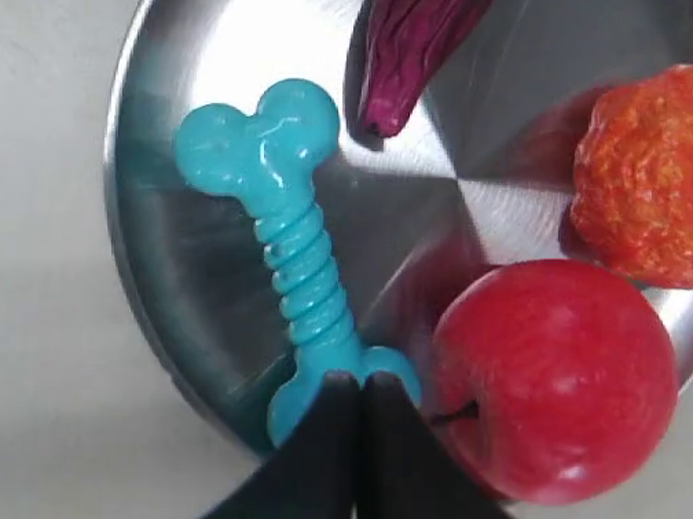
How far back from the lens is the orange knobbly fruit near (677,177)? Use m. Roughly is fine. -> I'd estimate 0.21 meters.
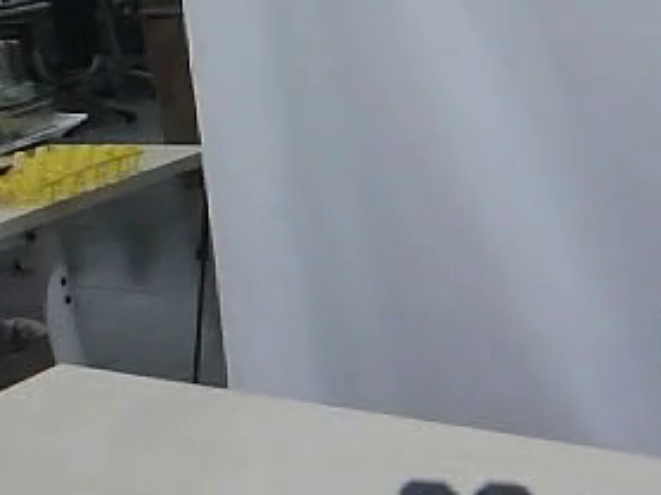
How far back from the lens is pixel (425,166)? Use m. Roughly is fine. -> I'd estimate 1.10 meters.
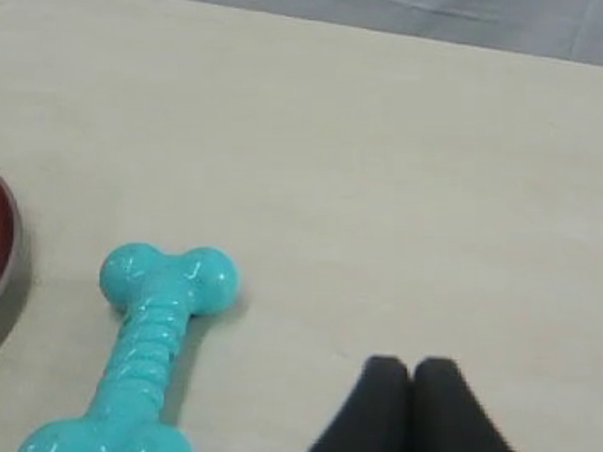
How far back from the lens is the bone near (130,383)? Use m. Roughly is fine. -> I'd estimate 0.32 meters.
